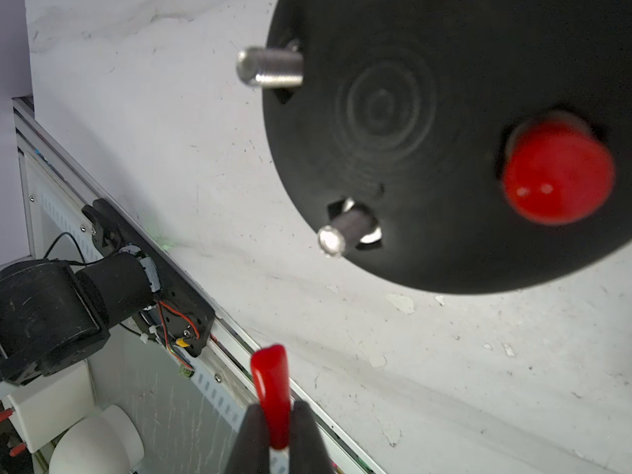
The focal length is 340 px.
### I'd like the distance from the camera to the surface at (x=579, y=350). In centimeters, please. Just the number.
18.1

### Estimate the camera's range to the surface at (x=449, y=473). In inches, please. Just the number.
9.6

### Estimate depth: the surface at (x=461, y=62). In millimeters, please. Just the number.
63

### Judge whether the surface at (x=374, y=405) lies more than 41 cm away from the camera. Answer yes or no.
No.

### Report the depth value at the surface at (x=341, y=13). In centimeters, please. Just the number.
7.1

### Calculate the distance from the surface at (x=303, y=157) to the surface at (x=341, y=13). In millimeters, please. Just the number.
31

